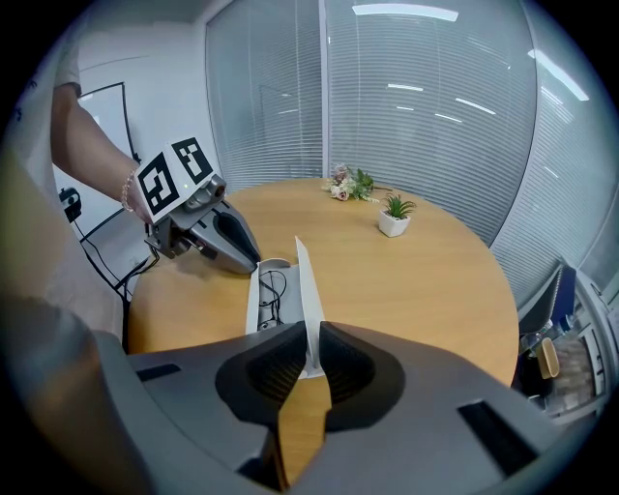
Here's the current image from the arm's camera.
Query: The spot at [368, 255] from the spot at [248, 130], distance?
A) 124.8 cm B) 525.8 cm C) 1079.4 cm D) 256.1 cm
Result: A
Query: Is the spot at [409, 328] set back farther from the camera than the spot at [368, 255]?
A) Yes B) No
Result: B
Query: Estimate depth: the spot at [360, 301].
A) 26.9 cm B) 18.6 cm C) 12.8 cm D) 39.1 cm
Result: B
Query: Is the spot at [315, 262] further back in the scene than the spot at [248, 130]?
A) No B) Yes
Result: A
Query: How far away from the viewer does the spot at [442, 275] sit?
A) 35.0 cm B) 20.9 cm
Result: B
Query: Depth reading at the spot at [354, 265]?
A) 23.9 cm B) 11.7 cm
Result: A
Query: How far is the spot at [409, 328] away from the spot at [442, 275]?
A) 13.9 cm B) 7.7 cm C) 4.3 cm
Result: A
